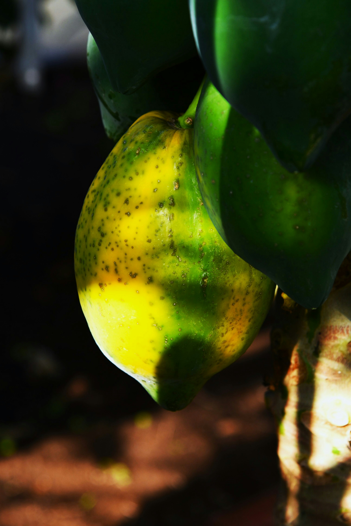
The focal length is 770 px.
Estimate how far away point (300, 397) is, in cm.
53.8
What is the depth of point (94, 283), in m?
0.468
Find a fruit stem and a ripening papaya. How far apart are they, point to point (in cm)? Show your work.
Fruit stem: pixel (190, 110), depth ~ 46.5 cm
Ripening papaya: pixel (163, 267), depth ~ 44.3 cm
Difference across the image ~ 9.6 cm
Depth difference = 46.5 - 44.3 = 2.2 cm
Straight-line distance = sqrt(difference across the image**2 + depth difference**2) = sqrt(9.6**2 + 2.2**2) = 9.8 cm
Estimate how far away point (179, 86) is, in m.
0.491
